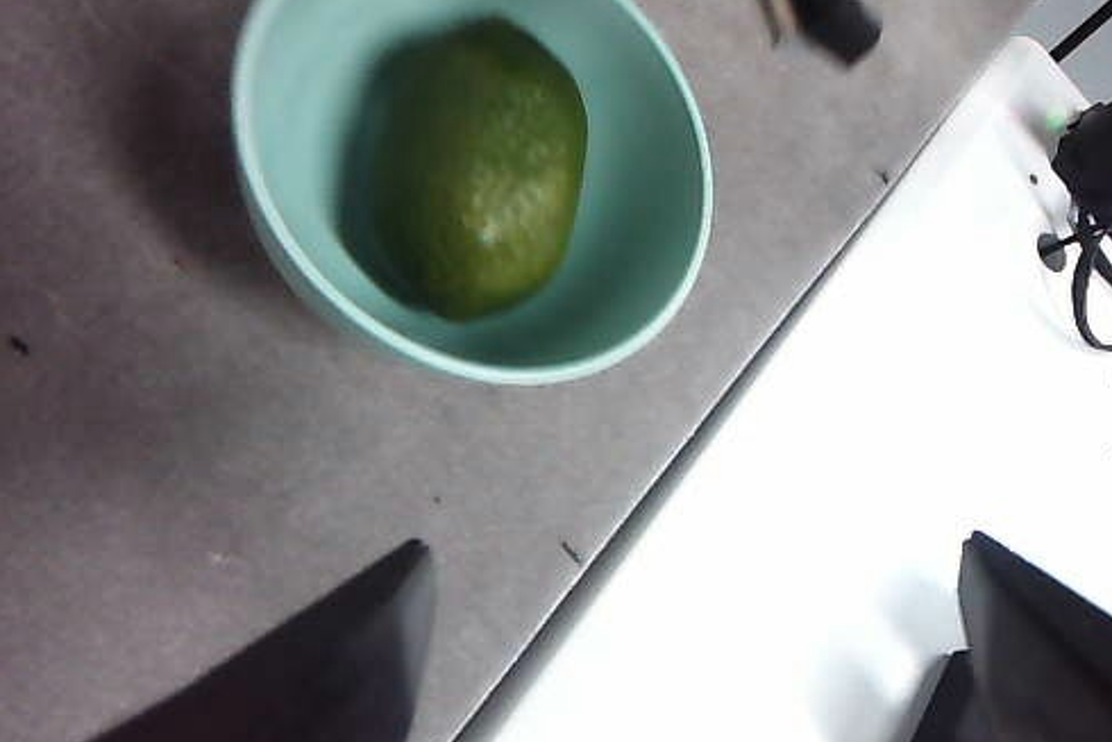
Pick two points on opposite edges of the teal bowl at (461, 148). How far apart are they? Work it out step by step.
Actual size: about 13.0 cm
Opposite edges: (237, 59), (703, 244)
Size in pixels = sqrt((703 - 237)^2 + (244 - 59)^2) = 501 px
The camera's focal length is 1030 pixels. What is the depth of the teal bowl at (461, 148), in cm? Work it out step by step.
Depth = focal length * actual size / size in pixels = 1030 * 13.0 / 501 = 26.7 cm
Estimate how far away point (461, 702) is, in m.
0.293
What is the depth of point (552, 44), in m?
0.310
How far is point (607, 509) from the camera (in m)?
0.333
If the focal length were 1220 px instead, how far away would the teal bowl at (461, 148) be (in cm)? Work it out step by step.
Depth = focal length * actual size / size in pixels = 1220 * 13.0 / 501 = 31.7 cm
